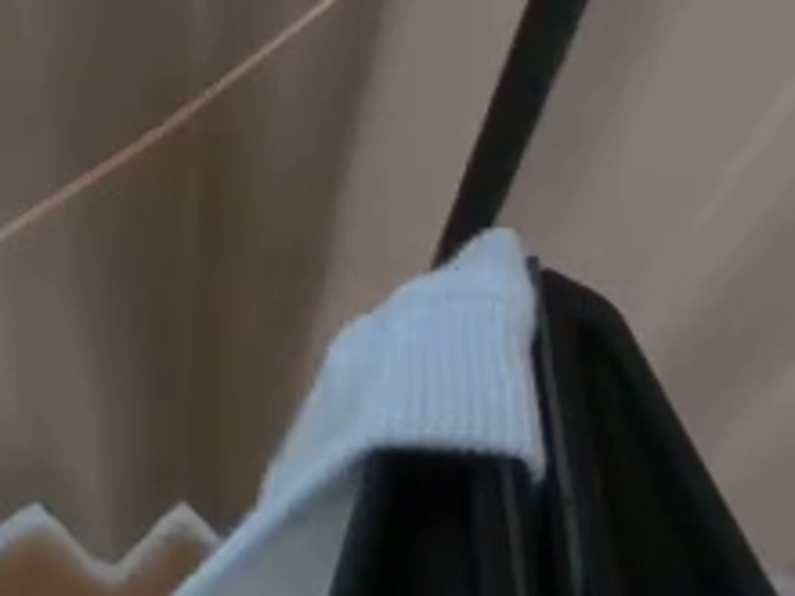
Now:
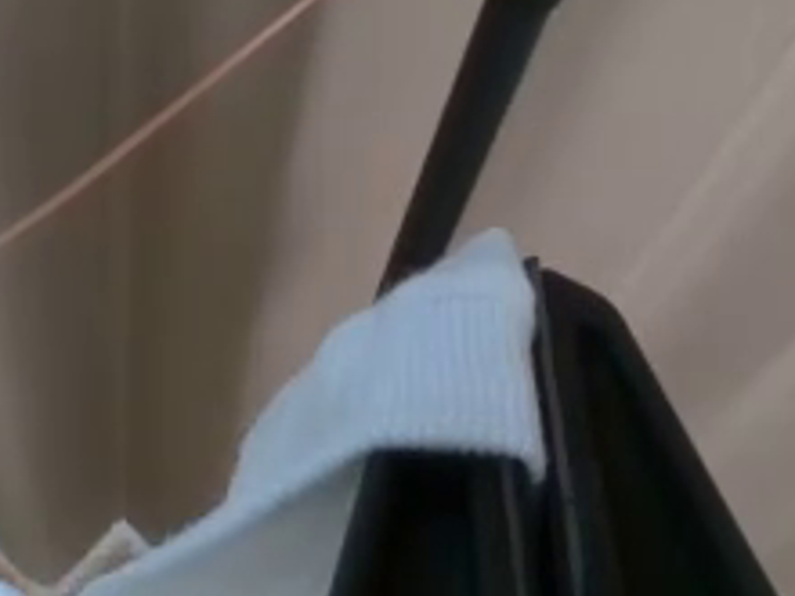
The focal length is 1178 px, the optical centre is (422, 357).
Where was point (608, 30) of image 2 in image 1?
[658, 1]
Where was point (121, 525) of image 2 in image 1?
[181, 508]
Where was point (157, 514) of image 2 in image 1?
[216, 503]
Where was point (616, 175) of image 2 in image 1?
[665, 146]
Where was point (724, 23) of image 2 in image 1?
out of view
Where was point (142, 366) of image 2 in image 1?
[207, 342]
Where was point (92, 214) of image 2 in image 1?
[165, 186]
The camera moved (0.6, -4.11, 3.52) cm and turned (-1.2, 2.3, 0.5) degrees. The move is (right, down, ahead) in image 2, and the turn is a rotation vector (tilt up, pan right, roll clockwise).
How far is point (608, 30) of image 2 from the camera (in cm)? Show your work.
Match in image 1: (658, 1)
Lens distortion: small
With the camera's turn undone = (658, 1) rotated by (1.2, -2.3, -0.5) degrees = (607, -25)
Parallax in y = -25 − 30 = -55 px
Pixels from centre = -25 − 357 = -382 px
Depth = (focal length × move down − pixels from centre × move ahead) ÷ parallax = (1178 × (-4.11) − (-382) × 3.52) ÷ (-55) = (-4841.58 − (-1344.64)) ÷ (-55) = -3496.94 ÷ (-55) = 63.6 cm
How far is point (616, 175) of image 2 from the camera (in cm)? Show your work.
Match in image 1: (665, 146)
Lens distortion: small
With the camera's turn undone = (665, 146) rotated by (1.2, -2.3, -0.5) degrees = (615, 120)
Parallax in y = 120 − 175 = -55 px
Pixels from centre = 120 − 357 = -237 px
Depth = (focal length × move down − pixels from centre × move ahead) ÷ parallax = (1178 × (-4.11) − (-237) × 3.52) ÷ (-55) = (-4841.58 − (-834.24)) ÷ (-55) = -4007.34 ÷ (-55) = 72.9 cm
